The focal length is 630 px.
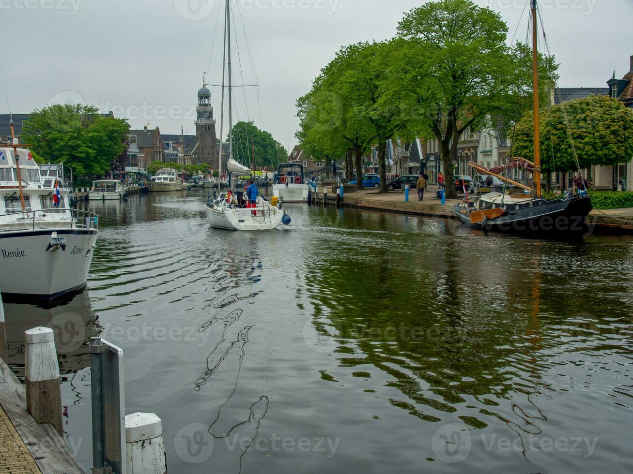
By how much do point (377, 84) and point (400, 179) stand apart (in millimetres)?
12852

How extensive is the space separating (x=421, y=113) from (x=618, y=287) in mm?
27952

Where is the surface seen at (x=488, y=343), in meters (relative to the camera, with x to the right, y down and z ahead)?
(2.71, 1.68, 9.83)

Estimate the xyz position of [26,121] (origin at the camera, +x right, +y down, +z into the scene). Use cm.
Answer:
(-3419, -1361, 7375)

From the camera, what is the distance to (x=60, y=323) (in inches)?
468

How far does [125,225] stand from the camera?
3403 centimetres

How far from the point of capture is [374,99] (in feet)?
179

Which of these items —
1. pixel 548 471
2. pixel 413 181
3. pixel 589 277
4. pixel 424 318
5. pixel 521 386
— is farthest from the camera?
pixel 413 181

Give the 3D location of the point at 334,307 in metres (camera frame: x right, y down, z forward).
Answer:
(0.37, 1.42, 12.59)

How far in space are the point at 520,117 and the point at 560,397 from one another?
112ft

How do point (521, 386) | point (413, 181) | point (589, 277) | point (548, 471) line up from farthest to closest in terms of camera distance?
point (413, 181)
point (589, 277)
point (521, 386)
point (548, 471)

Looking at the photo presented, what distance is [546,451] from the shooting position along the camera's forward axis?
20.8 feet

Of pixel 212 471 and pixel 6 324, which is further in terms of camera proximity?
pixel 6 324

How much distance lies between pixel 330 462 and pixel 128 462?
7.81ft

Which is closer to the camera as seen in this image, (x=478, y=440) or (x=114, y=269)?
(x=478, y=440)

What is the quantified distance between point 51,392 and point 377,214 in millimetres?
34436

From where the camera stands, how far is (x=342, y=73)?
5888 centimetres

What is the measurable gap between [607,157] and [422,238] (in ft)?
38.6

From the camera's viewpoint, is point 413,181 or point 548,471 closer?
point 548,471

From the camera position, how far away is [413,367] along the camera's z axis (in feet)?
28.6

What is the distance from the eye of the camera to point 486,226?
28.0 metres

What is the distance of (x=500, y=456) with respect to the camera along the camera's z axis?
622cm

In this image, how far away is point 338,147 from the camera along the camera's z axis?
64625mm
